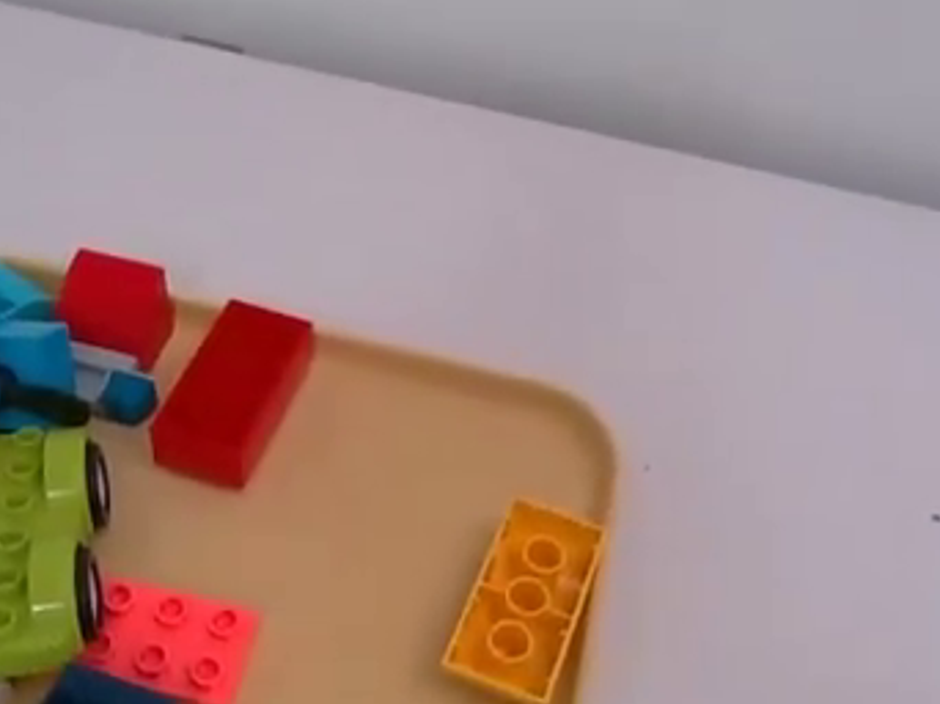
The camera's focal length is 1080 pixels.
Teleop here, how wide is the yellow block so I can set the jaws? Use meters. Format: JSON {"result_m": 0.032}
